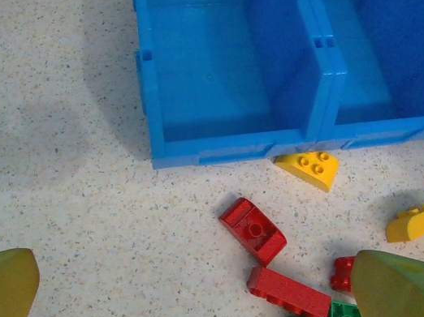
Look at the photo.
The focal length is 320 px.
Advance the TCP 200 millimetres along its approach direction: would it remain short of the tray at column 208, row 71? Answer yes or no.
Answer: Yes.
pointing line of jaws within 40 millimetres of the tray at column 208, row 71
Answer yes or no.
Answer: Yes.
